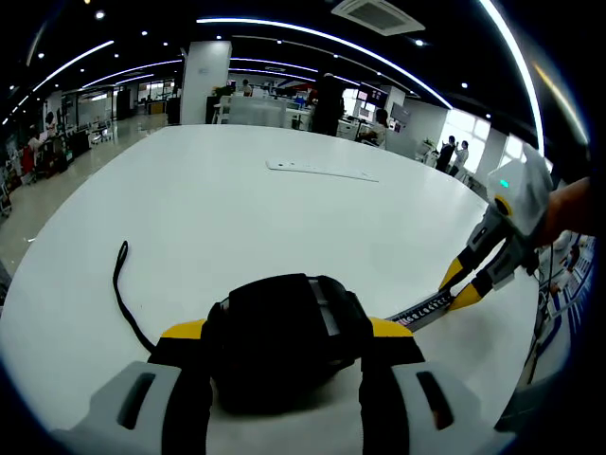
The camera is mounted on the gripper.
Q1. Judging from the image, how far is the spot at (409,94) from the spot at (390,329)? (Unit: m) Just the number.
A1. 8.025

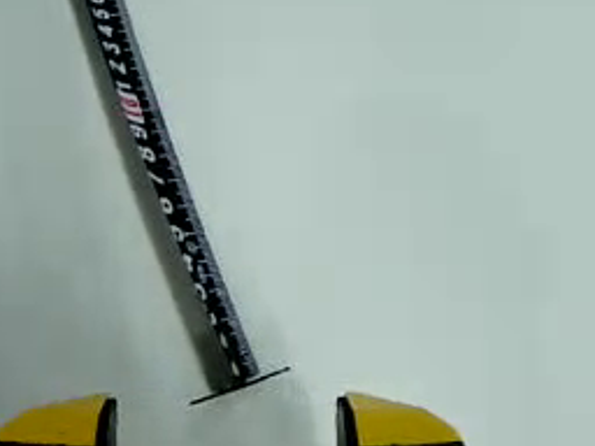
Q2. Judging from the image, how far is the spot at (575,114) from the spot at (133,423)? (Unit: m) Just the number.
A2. 0.229

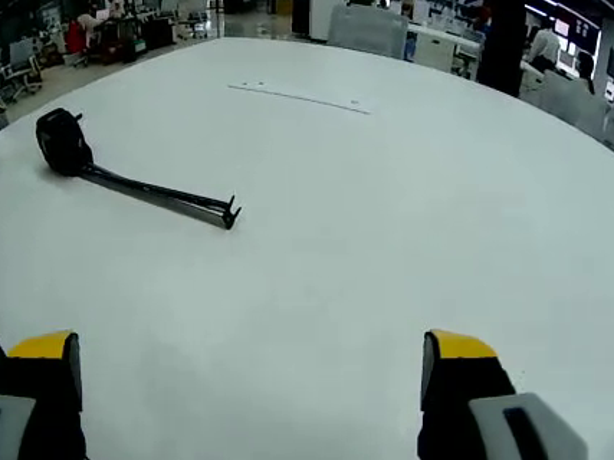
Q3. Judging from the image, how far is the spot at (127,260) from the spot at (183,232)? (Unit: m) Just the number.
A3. 0.060

